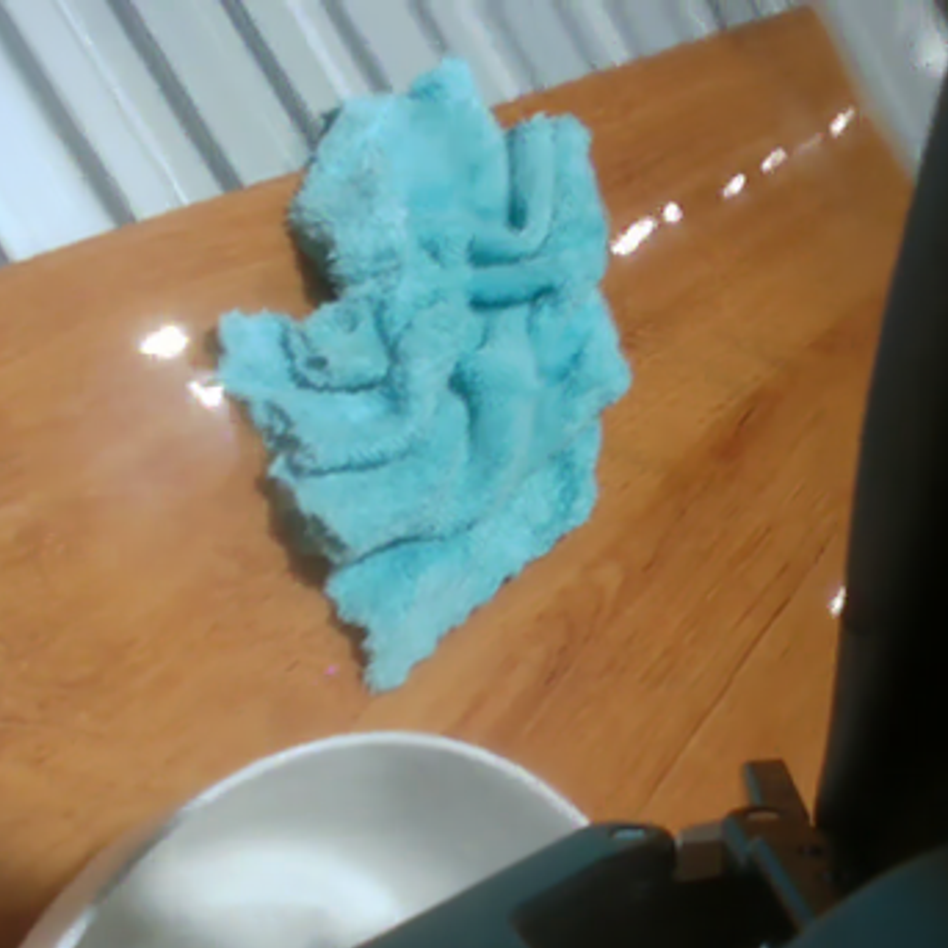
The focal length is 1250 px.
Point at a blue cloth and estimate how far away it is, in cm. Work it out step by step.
Pixel: (429, 391)
Edge pixels: (337, 116), (543, 551)
Span in the image = sqrt((543 - 337)^2 + (551 - 116)^2) = 481 px
True span ≈ 17.1 cm
Depth = focal length * true span / span in the image = 1250 * 17.1 / 481 = 44.4 cm
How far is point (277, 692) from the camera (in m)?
0.375
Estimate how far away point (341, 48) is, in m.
0.481
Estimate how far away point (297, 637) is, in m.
0.385
